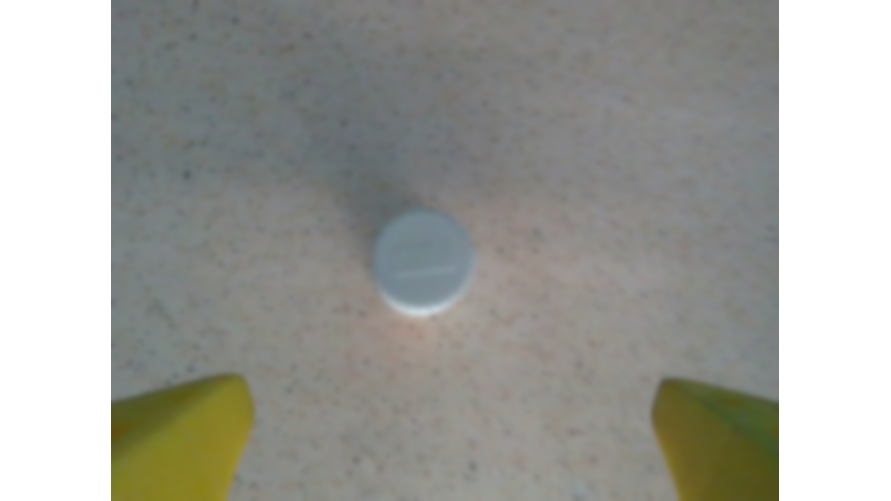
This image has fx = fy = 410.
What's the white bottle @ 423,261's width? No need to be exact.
Maybe 4 centimetres.
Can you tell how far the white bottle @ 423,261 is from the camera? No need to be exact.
I'd say 16 centimetres.
